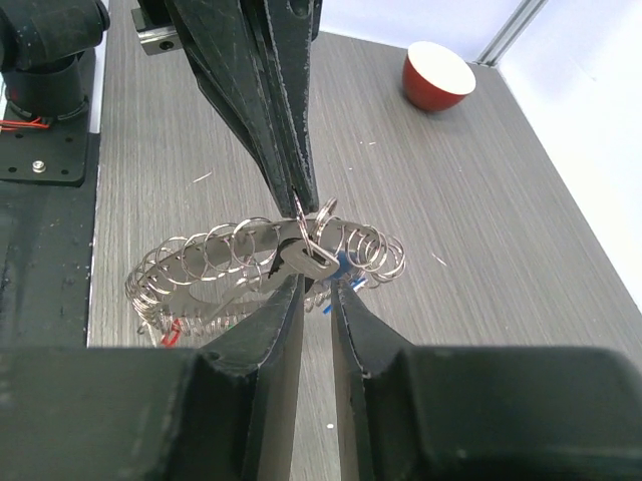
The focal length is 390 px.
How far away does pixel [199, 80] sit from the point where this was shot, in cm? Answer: The depth is 17.6 centimetres.
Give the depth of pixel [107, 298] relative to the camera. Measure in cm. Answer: Depth: 32.8 centimetres.
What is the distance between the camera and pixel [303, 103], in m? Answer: The depth is 0.141 metres.
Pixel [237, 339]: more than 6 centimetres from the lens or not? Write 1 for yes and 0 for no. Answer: 1
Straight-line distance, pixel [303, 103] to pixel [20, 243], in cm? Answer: It comes to 31.0 centimetres.
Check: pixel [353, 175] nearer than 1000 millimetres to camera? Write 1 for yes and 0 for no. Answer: 1
